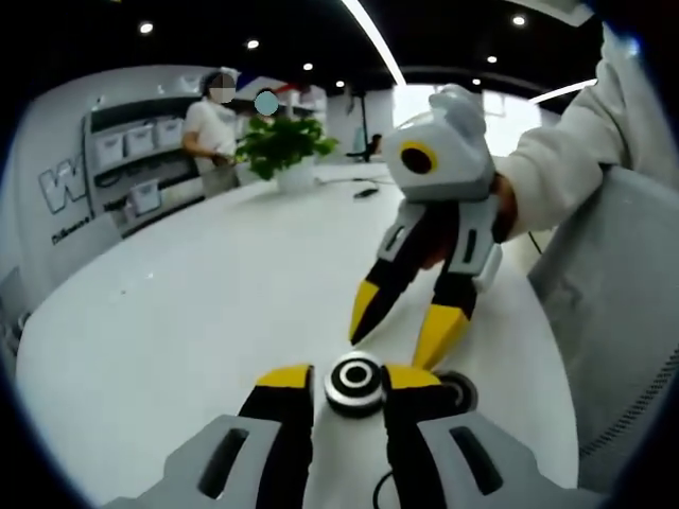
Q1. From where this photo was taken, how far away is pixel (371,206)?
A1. About 0.515m.

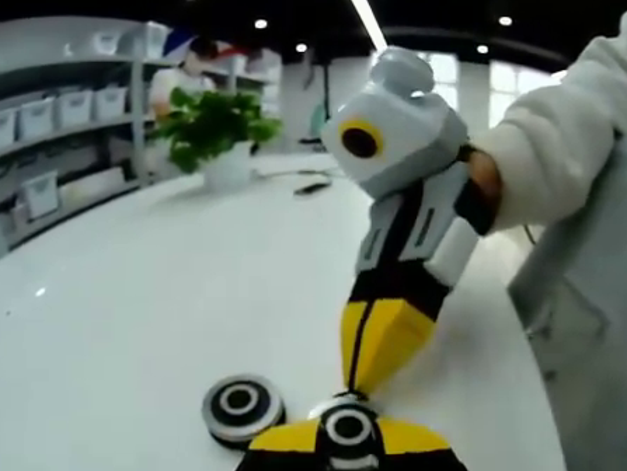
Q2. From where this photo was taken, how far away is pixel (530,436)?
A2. About 0.100m.

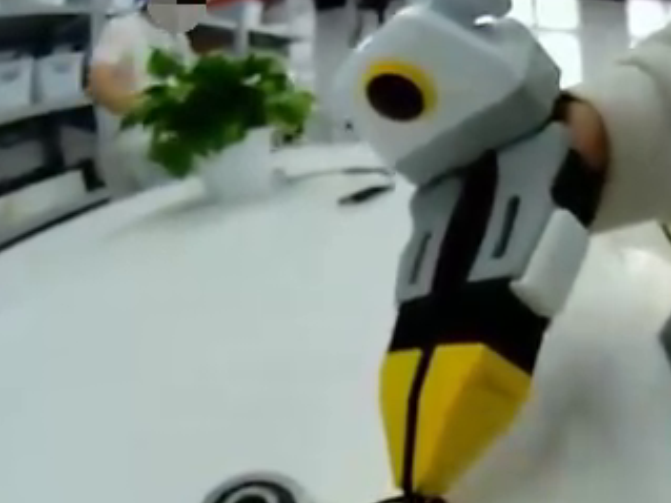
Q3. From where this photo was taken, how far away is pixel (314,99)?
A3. About 0.771m.

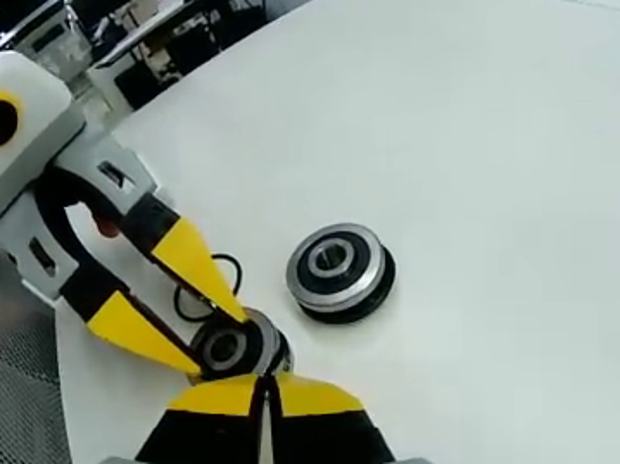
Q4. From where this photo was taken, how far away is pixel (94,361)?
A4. About 0.181m.

